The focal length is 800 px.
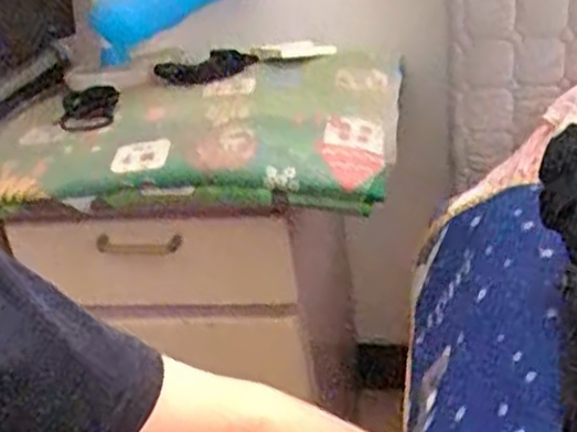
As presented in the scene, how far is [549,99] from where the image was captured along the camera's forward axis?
1.13 m

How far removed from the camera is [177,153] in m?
1.00

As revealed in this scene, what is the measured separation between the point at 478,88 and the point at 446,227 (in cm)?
30.9

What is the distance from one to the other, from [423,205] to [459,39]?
0.31 meters

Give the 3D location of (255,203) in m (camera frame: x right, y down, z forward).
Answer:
(-0.039, -0.015, 0.941)

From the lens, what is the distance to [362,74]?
44.86 inches

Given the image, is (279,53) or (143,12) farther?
(143,12)

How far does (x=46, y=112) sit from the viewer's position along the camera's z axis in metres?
1.19

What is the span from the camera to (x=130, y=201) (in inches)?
39.12

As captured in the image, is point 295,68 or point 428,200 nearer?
point 295,68

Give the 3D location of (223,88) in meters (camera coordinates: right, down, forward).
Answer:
(-0.090, -0.176, 1.109)

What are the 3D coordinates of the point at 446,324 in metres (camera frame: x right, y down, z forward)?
(0.173, 0.119, 0.873)

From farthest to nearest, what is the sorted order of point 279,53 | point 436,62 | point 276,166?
point 436,62 → point 279,53 → point 276,166

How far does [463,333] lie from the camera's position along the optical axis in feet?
2.73

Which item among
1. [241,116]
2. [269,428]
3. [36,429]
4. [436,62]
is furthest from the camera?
[436,62]

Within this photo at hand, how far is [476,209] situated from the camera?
3.134ft

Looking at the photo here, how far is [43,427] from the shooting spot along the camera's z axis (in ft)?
1.05

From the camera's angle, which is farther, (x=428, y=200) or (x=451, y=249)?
(x=428, y=200)

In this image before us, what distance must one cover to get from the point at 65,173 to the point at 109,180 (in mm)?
93

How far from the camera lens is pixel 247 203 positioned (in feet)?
3.09

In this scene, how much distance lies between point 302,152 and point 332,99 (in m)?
0.14

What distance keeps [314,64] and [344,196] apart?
31.8 centimetres

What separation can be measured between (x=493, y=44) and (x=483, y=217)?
395 millimetres
